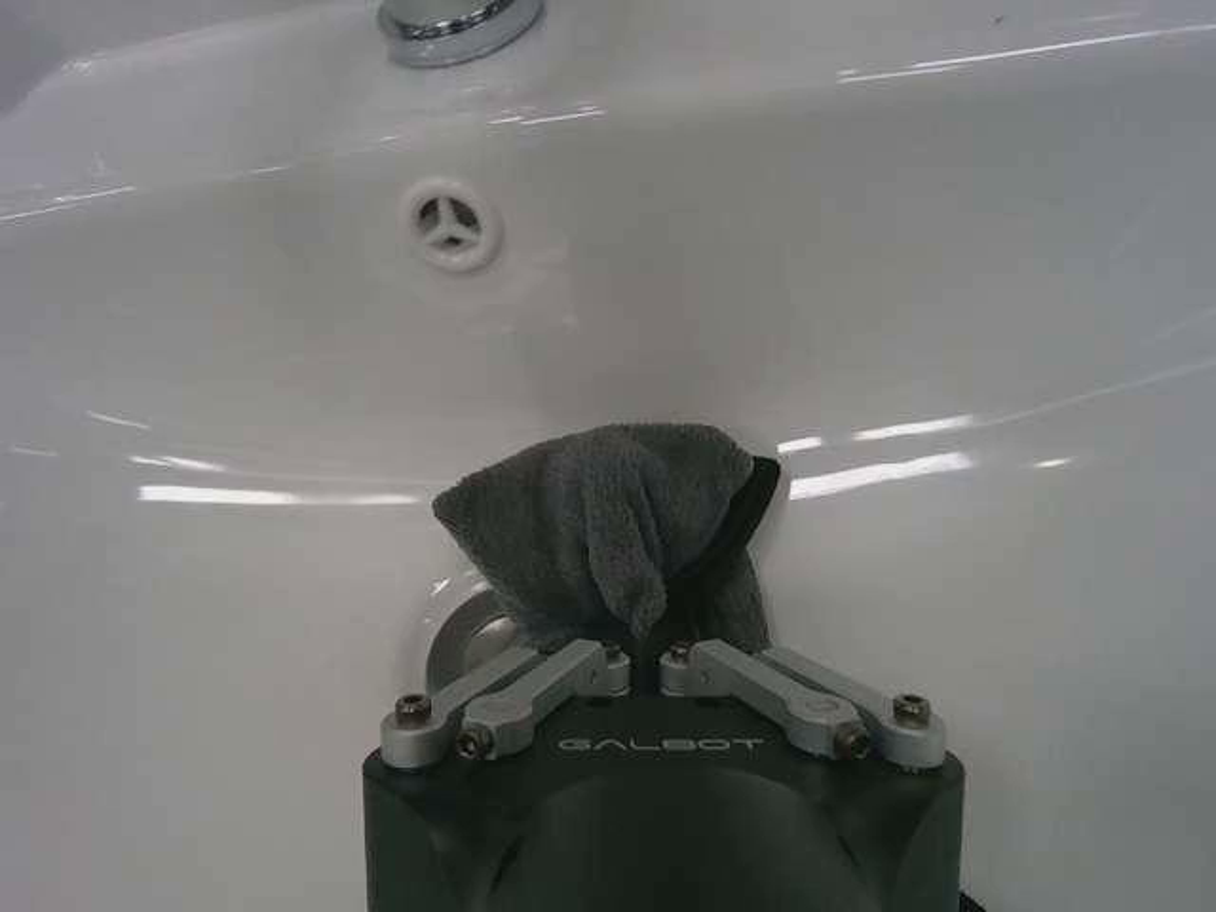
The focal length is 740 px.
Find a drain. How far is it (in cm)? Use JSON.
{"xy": [453, 228], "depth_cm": 20.2}
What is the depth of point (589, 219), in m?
0.196
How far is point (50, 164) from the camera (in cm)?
22.5
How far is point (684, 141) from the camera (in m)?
0.182
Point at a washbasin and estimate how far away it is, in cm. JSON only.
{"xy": [719, 255], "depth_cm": 19.8}
